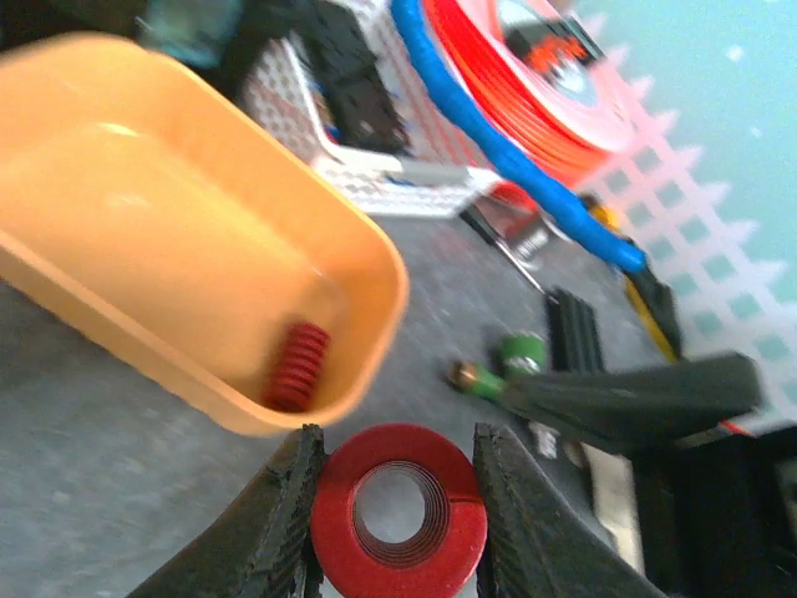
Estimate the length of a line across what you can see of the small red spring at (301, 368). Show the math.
Physical size: about 2.5 cm
Edges: (278, 361), (317, 374)
Apparent size = sqrt((317 - 278)^2 + (374 - 361)^2) = 41 px
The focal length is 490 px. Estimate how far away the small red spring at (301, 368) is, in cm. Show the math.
Depth = focal length * physical size / apparent size = 490 * 2.5 / 41 = 29.9 cm
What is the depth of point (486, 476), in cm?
7.6
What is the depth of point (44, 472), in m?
0.227
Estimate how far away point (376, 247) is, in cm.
34.4
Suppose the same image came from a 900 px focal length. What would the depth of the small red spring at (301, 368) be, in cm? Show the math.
Depth = focal length * physical size / apparent size = 900 * 2.5 / 41 = 54.9 cm
